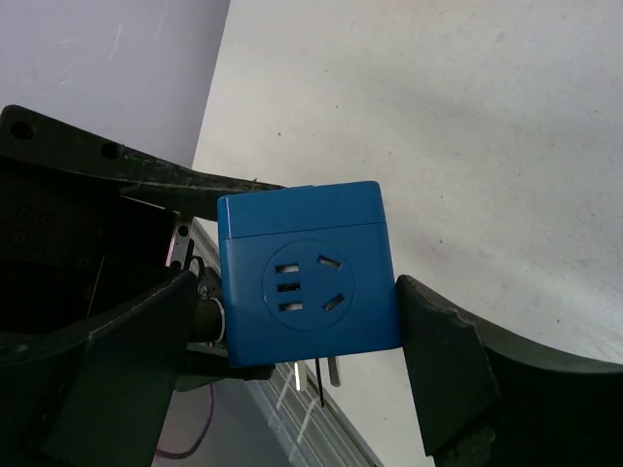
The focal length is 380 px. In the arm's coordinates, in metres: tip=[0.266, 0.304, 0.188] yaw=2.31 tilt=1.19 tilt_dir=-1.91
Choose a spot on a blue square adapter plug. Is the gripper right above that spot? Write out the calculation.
Blue square adapter plug: pixel (308, 272)
Going straight down, the gripper lands at: (295, 281)
Offset right in the picture ≈ 0.017 m
Offset up in the picture ≈ 0.004 m
Picture right, in the arm's axes = (cos(yaw), sin(yaw)) = (cos(2.31), sin(2.31)) = (-0.674, 0.739)
Picture up, in the arm's axes = (-sin(yaw), cos(yaw)) = (-0.739, -0.674)
Move = offset right × picture right + offset up × picture up = 0.017 × (-0.674, 0.739) + 0.004 × (-0.739, -0.674) = (-0.014, 0.010) m
New position = tip + move = (0.266, 0.304) + (-0.014, 0.010) = (0.252, 0.314) m
Length of the move = √((-0.014)² + 0.010²) = 0.017 m
Lined up (within 0.02 m)? 0.017 < 0.02, so yes
